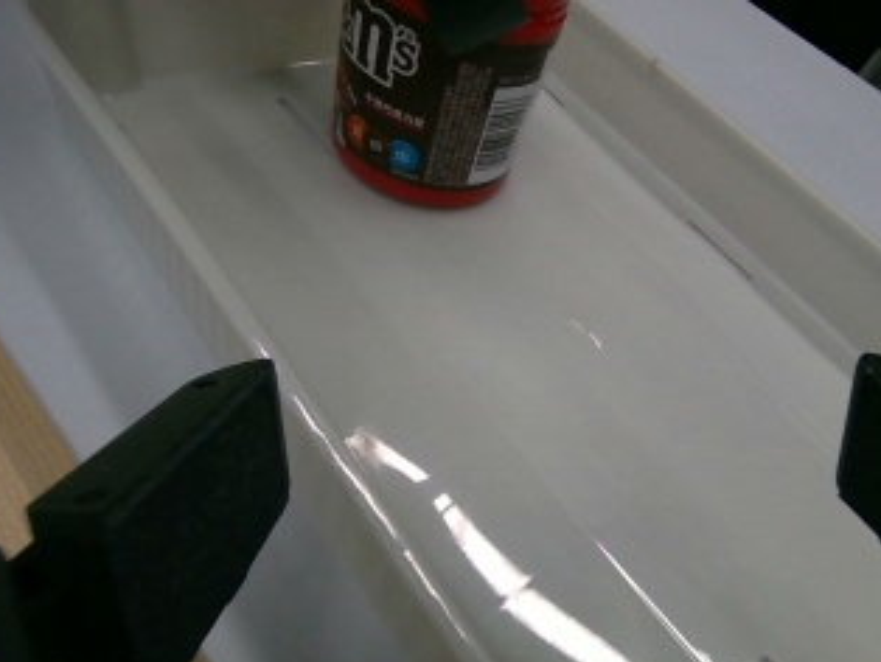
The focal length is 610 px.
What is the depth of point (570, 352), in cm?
19.2
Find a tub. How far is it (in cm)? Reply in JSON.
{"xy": [441, 96], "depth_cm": 17.9}
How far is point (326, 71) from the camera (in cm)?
23.9
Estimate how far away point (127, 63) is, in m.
0.198
